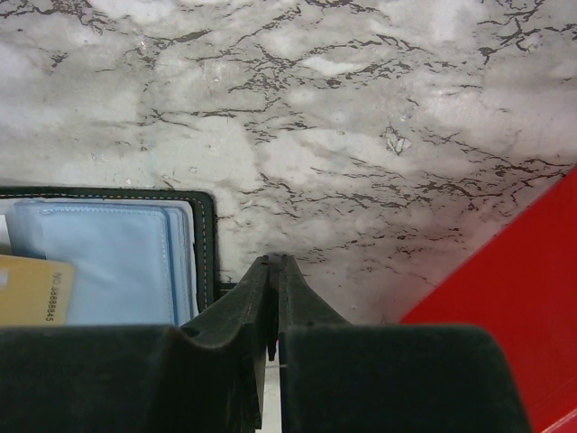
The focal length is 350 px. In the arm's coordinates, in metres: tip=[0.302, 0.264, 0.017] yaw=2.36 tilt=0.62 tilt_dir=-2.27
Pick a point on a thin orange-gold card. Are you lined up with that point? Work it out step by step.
Thin orange-gold card: pixel (34, 286)
Going straight down, the gripper lands at: (278, 262)
Error right in the image ≈ -0.099 m
Error up in the image ≈ -0.005 m
Image right, in the arm's axes = (cos(yaw), sin(yaw)) = (cos(2.36), sin(2.36)) = (-0.710, 0.704)
Image up, in the arm's axes = (-sin(yaw), cos(yaw)) = (-0.704, -0.710)
Move = error right · image right + error up · image up = -0.099 · (-0.710, 0.704) + (-0.005) · (-0.704, -0.710) = (0.074, -0.066) m
New position = tip + move = (0.302, 0.264) + (0.074, -0.066) = (0.376, 0.198) m
Length of the move = √(0.074² + (-0.066)²) = 0.099 m
Lined up (within 0.02 m)? 0.099 ≥ 0.02, so no
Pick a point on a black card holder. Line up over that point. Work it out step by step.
Black card holder: pixel (201, 202)
Going straight down, the gripper lands at: (278, 262)
Error right in the image ≈ -0.030 m
Error up in the image ≈ 0.028 m
Image right, in the arm's axes = (cos(yaw), sin(yaw)) = (cos(2.36), sin(2.36)) = (-0.710, 0.704)
Image up, in the arm's axes = (-sin(yaw), cos(yaw)) = (-0.704, -0.710)
Move = error right · image right + error up · image up = -0.030 · (-0.710, 0.704) + 0.028 · (-0.704, -0.710) = (0.002, -0.041) m
New position = tip + move = (0.302, 0.264) + (0.002, -0.041) = (0.304, 0.223) m
Length of the move = √(0.002² + (-0.041)²) = 0.041 m
Lined up already (within 0.02 m)? 0.041 ≥ 0.02, so no
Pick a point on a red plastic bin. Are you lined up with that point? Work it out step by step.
Red plastic bin: pixel (514, 290)
Going straight down, the gripper lands at: (278, 262)
Error right in the image ≈ 0.079 m
Error up in the image ≈ 0.005 m (as if seen from straight overhead; perspective puts the point's pixel below the landing spot)
Image right, in the arm's axes = (cos(yaw), sin(yaw)) = (cos(2.36), sin(2.36)) = (-0.710, 0.704)
Image up, in the arm's axes = (-sin(yaw), cos(yaw)) = (-0.704, -0.710)
Move = error right · image right + error up · image up = 0.079 · (-0.710, 0.704) + 0.005 · (-0.704, -0.710) = (-0.060, 0.052) m
New position = tip + move = (0.302, 0.264) + (-0.060, 0.052) = (0.242, 0.316) m
Length of the move = √((-0.060)² + 0.052²) = 0.079 m
Lined up (within 0.02 m)? 0.079 ≥ 0.02, so no
